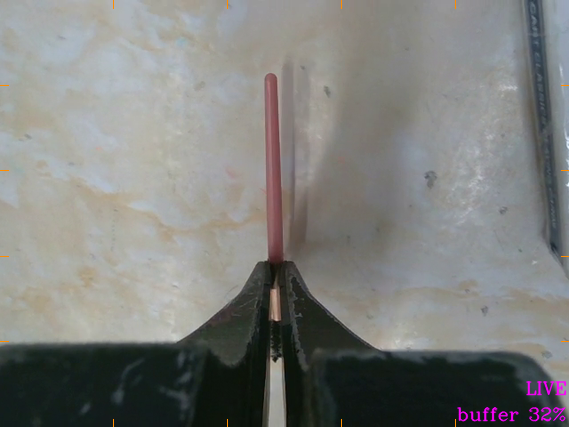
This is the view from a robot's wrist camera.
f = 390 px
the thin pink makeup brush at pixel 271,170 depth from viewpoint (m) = 0.138
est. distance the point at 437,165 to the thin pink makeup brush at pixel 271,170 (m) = 0.056
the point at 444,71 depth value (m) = 0.112
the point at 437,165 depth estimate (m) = 0.124
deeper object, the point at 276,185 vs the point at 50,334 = point at 50,334
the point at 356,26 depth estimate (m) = 0.114
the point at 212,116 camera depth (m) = 0.139
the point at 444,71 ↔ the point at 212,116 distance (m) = 0.078
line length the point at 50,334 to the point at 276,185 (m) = 0.182
